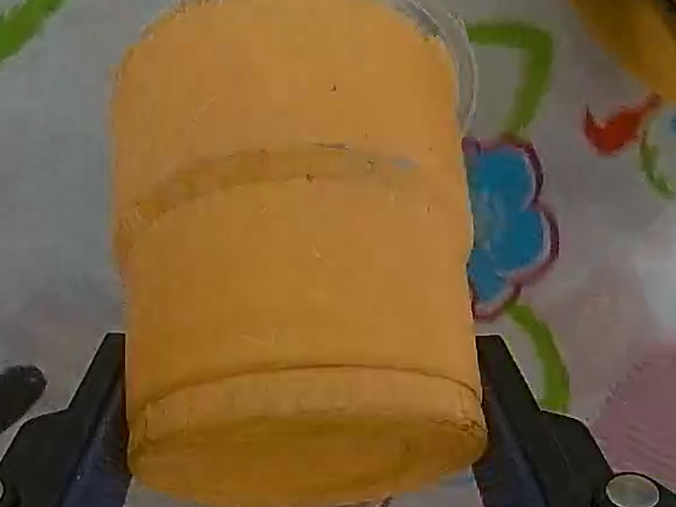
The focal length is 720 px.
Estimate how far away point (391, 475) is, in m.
0.103
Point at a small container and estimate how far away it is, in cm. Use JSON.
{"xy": [291, 196], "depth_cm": 9.8}
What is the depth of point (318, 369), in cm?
8.7
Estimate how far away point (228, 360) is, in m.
0.090
